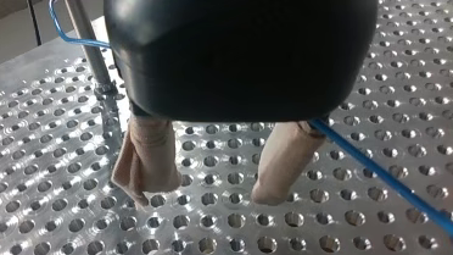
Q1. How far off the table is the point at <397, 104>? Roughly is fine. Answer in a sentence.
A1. Measured up from the table, the point at <397, 104> is at 0 mm.

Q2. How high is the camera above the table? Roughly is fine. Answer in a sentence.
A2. The camera is 158 mm above the table.

